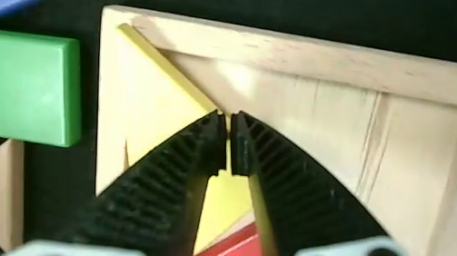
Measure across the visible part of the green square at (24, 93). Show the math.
True size ≈ 3.6 cm
Edge pixels: (24, 34), (24, 140)
Size in pixels = 140 − 34 = 106 px
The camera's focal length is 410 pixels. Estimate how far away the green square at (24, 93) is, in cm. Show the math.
Distance = focal length × true size ÷ size in pixels = 410 × 3.6 ÷ 106 = 13.9 cm
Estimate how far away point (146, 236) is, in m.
0.082
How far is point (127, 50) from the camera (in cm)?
12.7
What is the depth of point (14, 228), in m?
0.151
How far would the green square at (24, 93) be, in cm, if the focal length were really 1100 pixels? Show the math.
Distance = focal length × true size ÷ size in pixels = 1100 × 3.6 ÷ 106 = 37.4 cm
